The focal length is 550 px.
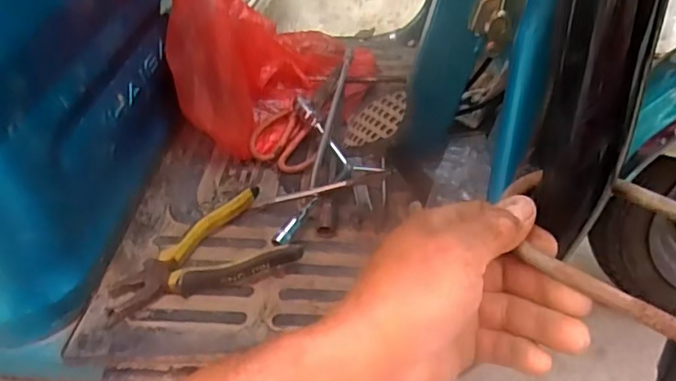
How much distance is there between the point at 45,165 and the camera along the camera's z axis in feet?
1.518

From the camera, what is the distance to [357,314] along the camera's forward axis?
0.814 ft

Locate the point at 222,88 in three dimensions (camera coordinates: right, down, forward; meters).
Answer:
(-0.138, -0.119, 0.641)

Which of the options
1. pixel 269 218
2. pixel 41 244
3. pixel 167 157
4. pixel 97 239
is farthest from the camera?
pixel 167 157

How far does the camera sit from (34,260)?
474 millimetres

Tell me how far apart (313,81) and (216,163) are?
7.11 inches

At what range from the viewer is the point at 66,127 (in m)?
0.491

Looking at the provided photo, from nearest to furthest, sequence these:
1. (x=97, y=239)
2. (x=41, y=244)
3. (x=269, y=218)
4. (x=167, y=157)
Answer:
(x=41, y=244), (x=97, y=239), (x=269, y=218), (x=167, y=157)

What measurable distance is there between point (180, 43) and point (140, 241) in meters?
0.238

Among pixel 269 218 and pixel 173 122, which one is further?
pixel 173 122

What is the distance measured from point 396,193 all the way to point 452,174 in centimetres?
6.7

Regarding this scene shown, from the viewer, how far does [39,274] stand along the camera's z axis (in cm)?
48.1

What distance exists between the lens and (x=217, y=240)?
0.596 meters

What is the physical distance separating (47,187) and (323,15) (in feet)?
3.619

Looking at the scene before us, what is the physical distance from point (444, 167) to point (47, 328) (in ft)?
1.440

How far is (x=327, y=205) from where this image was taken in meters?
0.600

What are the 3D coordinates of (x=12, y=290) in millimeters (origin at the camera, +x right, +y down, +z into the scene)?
(-297, 91, 480)

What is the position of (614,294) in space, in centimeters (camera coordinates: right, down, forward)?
(12.7, 4.8, 26.0)

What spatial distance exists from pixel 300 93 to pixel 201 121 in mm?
157

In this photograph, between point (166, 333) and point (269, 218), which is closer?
point (166, 333)

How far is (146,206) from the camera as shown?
0.645 metres

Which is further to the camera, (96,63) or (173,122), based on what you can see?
(173,122)

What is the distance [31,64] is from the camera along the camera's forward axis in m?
0.445
